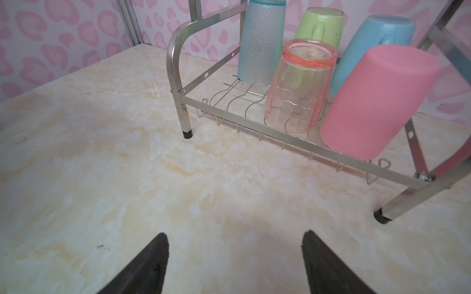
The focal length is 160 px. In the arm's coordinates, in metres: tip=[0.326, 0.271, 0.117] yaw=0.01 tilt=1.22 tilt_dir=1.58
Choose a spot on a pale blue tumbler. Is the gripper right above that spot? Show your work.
Pale blue tumbler: pixel (264, 26)
Where the gripper would land: (233, 273)
Offset right in the image ~ 0.049 m
Offset up in the image ~ 0.275 m
Image right, in the arm's axes = (cos(yaw), sin(yaw)) = (cos(0.01), sin(0.01)) = (1.000, 0.010)
Image up, in the arm's axes = (-sin(yaw), cos(yaw)) = (-0.010, 1.000)
Move = offset right * image right + offset up * image up = 0.049 * (1.000, 0.010) + 0.275 * (-0.010, 1.000) = (0.046, 0.275) m
Target = tip + move = (0.326, 0.271) + (0.046, 0.275) = (0.372, 0.546) m
Distance to move = sqrt(0.046**2 + 0.275**2) = 0.279 m
Lined up (within 0.02 m)? 0.279 >= 0.02, so no
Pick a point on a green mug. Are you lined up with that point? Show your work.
Green mug: pixel (321, 25)
Where the gripper would land: (233, 273)
Offset right in the image ~ 0.134 m
Offset up in the image ~ 0.265 m
Image right, in the arm's axes = (cos(yaw), sin(yaw)) = (cos(0.01), sin(0.01)) = (1.000, 0.010)
Image up, in the arm's axes = (-sin(yaw), cos(yaw)) = (-0.010, 1.000)
Move = offset right * image right + offset up * image up = 0.134 * (1.000, 0.010) + 0.265 * (-0.010, 1.000) = (0.131, 0.266) m
Target = tip + move = (0.326, 0.271) + (0.131, 0.266) = (0.457, 0.537) m
Distance to move = sqrt(0.131**2 + 0.266**2) = 0.297 m
Lined up (within 0.02 m)? 0.297 >= 0.02, so no
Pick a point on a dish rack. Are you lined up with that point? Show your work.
Dish rack: pixel (427, 183)
Where the gripper would land: (233, 273)
Offset right in the image ~ 0.182 m
Offset up in the image ~ 0.053 m
Image right, in the arm's axes = (cos(yaw), sin(yaw)) = (cos(0.01), sin(0.01)) = (1.000, 0.010)
Image up, in the arm's axes = (-sin(yaw), cos(yaw)) = (-0.010, 1.000)
Move = offset right * image right + offset up * image up = 0.182 * (1.000, 0.010) + 0.053 * (-0.010, 1.000) = (0.181, 0.055) m
Target = tip + move = (0.326, 0.271) + (0.181, 0.055) = (0.507, 0.326) m
Distance to move = sqrt(0.181**2 + 0.055**2) = 0.189 m
Lined up (within 0.02 m)? 0.189 >= 0.02, so no
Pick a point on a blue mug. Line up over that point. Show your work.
Blue mug: pixel (381, 30)
Where the gripper would land: (233, 273)
Offset right in the image ~ 0.200 m
Offset up in the image ~ 0.229 m
Image right, in the arm's axes = (cos(yaw), sin(yaw)) = (cos(0.01), sin(0.01)) = (1.000, 0.010)
Image up, in the arm's axes = (-sin(yaw), cos(yaw)) = (-0.010, 1.000)
Move = offset right * image right + offset up * image up = 0.200 * (1.000, 0.010) + 0.229 * (-0.010, 1.000) = (0.198, 0.231) m
Target = tip + move = (0.326, 0.271) + (0.198, 0.231) = (0.524, 0.502) m
Distance to move = sqrt(0.198**2 + 0.231**2) = 0.304 m
Lined up already (within 0.02 m)? 0.304 >= 0.02, so no
